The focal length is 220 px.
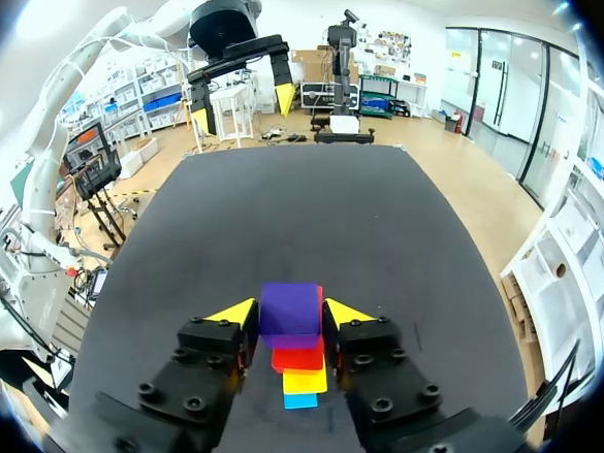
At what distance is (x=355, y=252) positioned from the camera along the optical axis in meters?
0.32

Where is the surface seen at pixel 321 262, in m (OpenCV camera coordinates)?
(0.028, 0.051, 0.307)

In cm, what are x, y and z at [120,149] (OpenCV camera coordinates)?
(-323.5, -137.2, 269.8)

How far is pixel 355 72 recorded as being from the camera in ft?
9.54

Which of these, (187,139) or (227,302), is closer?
(227,302)

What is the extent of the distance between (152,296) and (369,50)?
15.217 feet

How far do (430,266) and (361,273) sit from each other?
0.11 metres

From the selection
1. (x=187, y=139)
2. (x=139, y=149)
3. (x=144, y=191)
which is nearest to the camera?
(x=144, y=191)

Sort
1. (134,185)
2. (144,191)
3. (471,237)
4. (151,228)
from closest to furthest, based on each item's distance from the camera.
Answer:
(471,237) < (151,228) < (144,191) < (134,185)

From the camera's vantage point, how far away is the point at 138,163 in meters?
2.23

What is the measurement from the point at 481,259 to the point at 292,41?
13.563 feet

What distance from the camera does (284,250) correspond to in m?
0.33

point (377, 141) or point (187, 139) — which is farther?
point (187, 139)

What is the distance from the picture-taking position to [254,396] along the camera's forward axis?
0.17 metres

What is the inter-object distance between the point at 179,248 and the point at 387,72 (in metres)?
4.63

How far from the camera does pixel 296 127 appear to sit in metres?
2.90

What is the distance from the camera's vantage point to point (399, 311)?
0.803 feet

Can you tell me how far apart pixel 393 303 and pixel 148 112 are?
16.171ft

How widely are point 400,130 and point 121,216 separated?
12.336ft

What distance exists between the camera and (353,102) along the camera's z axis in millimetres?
3225

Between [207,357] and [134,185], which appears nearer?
[207,357]

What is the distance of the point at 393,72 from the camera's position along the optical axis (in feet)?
10.64

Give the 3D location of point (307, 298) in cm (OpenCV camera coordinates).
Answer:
(0.3, 3.6, 10.6)
